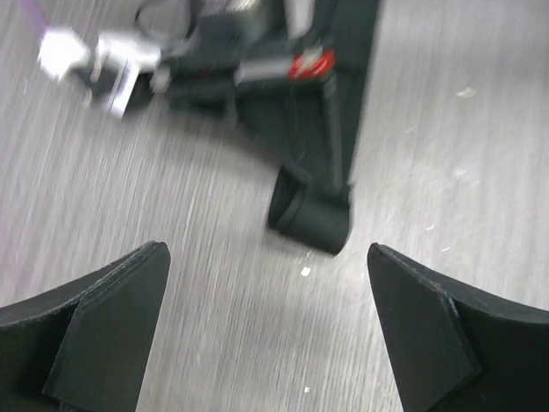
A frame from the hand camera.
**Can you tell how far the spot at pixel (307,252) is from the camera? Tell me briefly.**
Approximately 25.0 cm.

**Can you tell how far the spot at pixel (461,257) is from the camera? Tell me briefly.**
Approximately 24.8 cm.

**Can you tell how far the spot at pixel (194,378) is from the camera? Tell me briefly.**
Approximately 23.6 cm.

